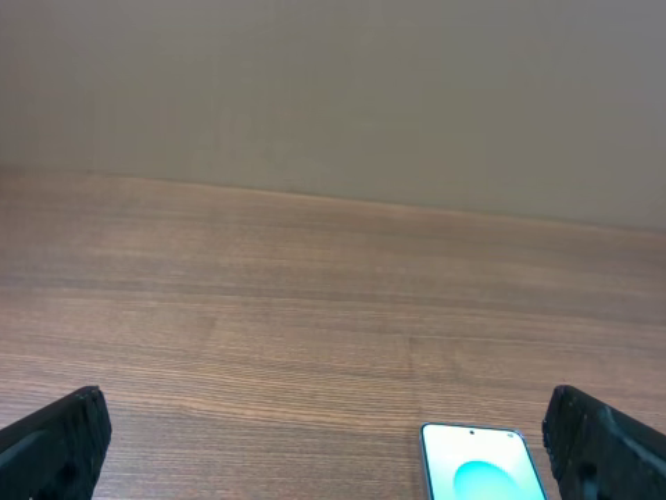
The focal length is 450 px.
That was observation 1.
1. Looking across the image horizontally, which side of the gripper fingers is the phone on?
right
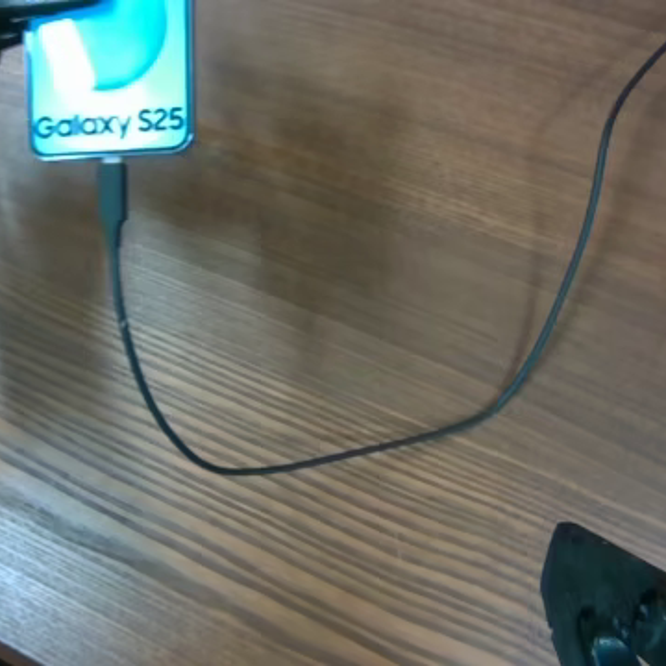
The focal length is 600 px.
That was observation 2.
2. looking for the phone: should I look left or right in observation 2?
left
